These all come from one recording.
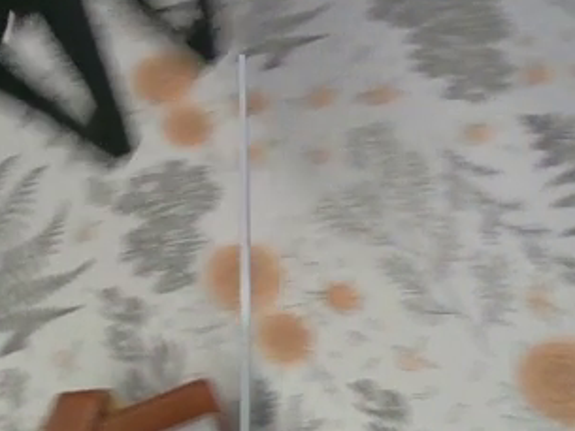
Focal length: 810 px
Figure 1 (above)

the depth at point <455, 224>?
452 millimetres, roughly.
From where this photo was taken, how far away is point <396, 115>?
Close to 489 millimetres.
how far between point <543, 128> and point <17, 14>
They're about 325 millimetres apart.
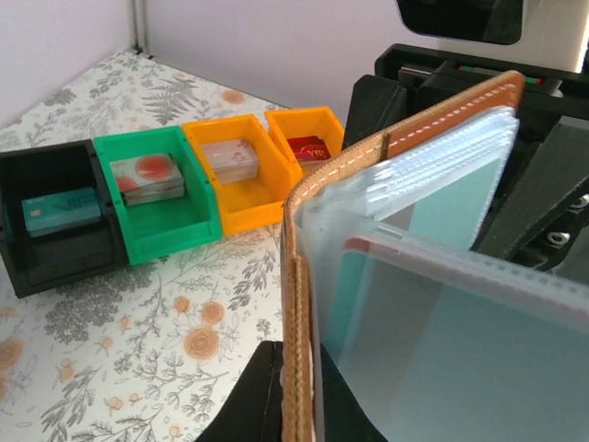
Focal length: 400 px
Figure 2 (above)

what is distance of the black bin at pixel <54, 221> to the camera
The depth is 504 millimetres.
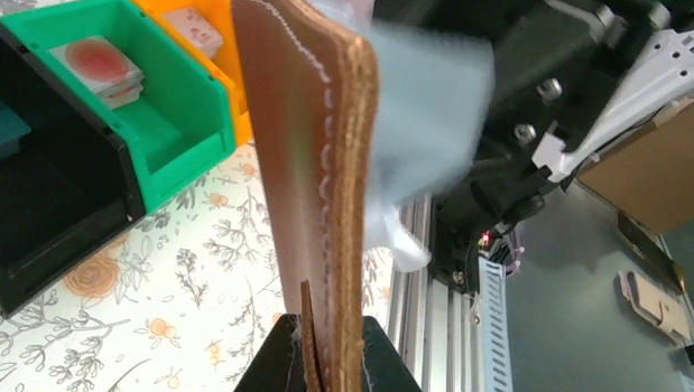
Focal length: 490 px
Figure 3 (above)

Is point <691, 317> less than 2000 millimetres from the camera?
Yep.
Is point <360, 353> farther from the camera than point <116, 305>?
Nope.
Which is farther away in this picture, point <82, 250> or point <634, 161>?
Point <634, 161> is farther.
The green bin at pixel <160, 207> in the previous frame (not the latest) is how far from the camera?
It's roughly 572 millimetres from the lens.
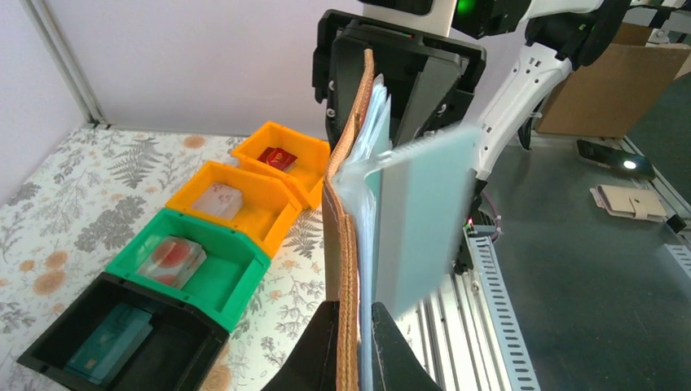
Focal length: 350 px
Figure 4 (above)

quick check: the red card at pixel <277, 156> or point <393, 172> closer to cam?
I'd say point <393, 172>.
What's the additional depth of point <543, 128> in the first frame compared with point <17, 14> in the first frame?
Depth difference is 223 millimetres.
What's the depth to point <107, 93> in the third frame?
Roughly 419 millimetres.
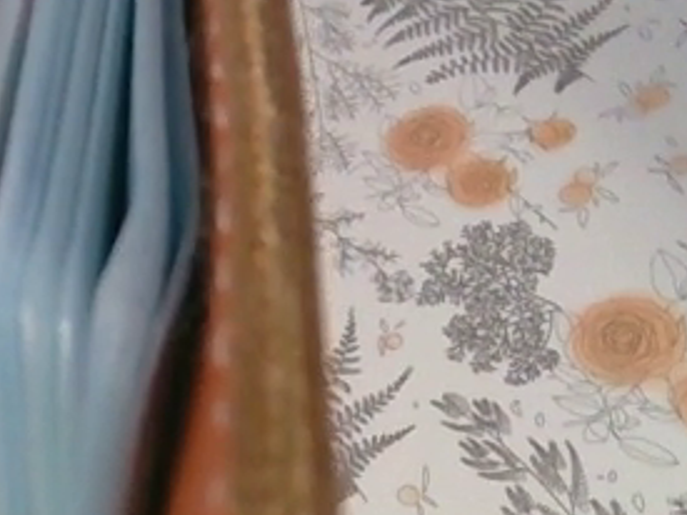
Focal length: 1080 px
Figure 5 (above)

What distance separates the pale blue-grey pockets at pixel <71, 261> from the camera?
69 millimetres or so.
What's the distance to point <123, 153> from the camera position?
It's about 73 millimetres away.
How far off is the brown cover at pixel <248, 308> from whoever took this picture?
The brown cover at pixel <248, 308> sits about 71 millimetres away.
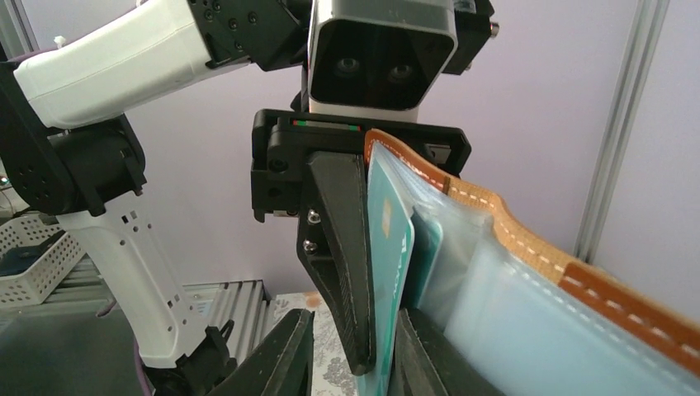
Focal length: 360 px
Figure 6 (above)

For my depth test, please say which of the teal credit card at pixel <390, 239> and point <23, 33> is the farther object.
Probably point <23, 33>.
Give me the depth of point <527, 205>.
745 millimetres, roughly.
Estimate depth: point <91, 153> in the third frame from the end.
It's about 722 millimetres away.
